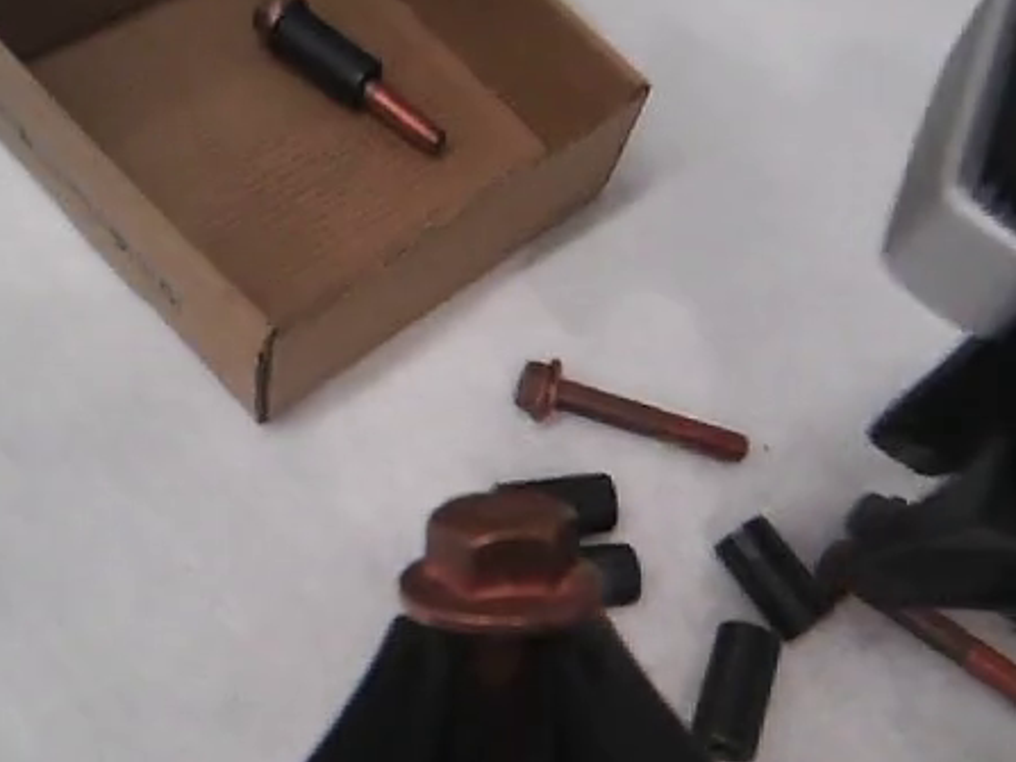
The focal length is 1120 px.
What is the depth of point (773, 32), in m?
0.406
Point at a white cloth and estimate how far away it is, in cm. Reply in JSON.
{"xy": [76, 606], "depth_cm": 28.1}
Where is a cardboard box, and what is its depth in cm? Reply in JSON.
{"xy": [269, 217], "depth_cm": 33.6}
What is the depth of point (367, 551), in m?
0.301
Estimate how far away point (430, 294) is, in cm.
32.3
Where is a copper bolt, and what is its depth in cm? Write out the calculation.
Position in the image: (546, 394)
Edge pixels: (520, 383), (739, 432)
Apparent size = √((739 − 520)² + (432 − 383)²) = 224 px
Physical size ≈ 6.7 cm
Depth = focal length × physical size ÷ apparent size = 1120 × 6.7 ÷ 224 = 33.5 cm
